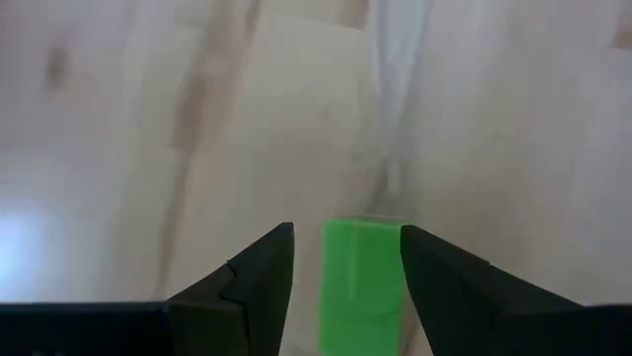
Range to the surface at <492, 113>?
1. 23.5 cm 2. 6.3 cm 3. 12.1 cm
3
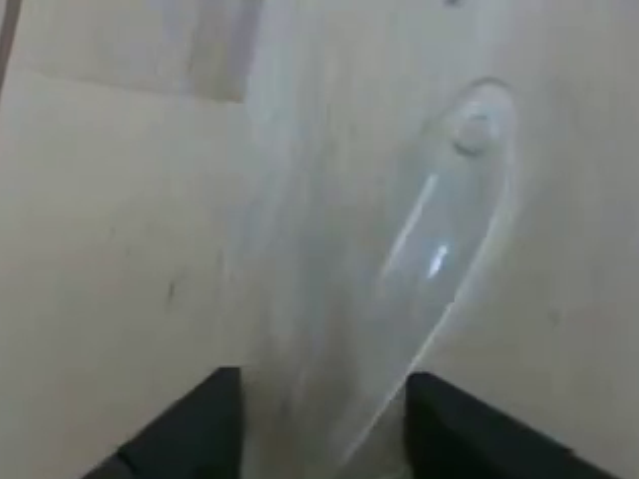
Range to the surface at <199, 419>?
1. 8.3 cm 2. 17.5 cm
1
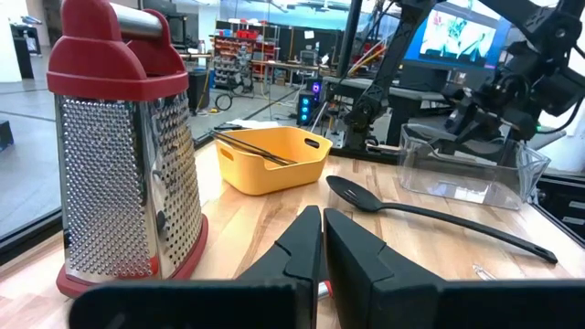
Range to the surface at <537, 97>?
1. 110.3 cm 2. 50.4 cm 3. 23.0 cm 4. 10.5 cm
2
